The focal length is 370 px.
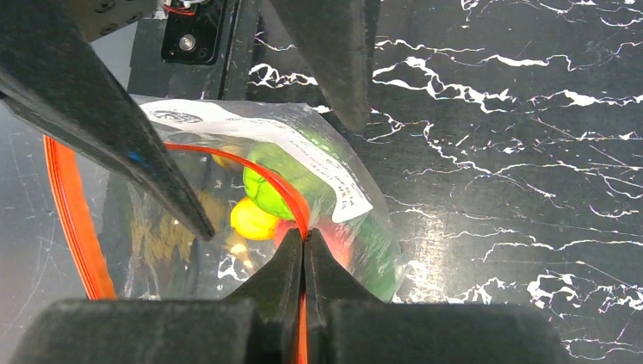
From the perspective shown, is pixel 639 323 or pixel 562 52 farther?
pixel 562 52

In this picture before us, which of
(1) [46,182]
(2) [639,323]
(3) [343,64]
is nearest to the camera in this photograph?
(3) [343,64]

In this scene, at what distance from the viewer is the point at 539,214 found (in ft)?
1.19

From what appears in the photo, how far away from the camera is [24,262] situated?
43.6 centimetres

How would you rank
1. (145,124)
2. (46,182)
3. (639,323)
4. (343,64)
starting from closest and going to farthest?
(145,124), (343,64), (639,323), (46,182)

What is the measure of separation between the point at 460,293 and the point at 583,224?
130 mm

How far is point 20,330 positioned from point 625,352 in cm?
63.3

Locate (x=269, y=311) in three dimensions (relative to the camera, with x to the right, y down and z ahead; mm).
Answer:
(-10, 25, 71)

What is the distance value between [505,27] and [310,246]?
1.254ft

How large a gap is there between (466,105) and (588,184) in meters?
0.14

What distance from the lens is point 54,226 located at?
437 mm

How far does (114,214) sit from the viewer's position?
42.6 cm

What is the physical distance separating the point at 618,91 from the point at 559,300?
0.21 meters

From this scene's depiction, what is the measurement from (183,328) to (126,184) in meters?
0.45

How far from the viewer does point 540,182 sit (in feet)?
1.20

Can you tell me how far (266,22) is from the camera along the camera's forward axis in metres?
0.44

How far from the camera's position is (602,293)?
0.34 meters

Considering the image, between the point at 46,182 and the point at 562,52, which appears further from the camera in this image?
the point at 46,182

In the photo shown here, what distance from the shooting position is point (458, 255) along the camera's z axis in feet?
1.21

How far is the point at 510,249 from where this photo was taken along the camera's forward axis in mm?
361

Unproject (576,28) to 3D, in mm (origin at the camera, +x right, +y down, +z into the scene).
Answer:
(257, -154, 383)

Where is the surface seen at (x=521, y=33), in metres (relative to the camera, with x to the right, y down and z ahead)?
(0.206, -0.153, 0.391)
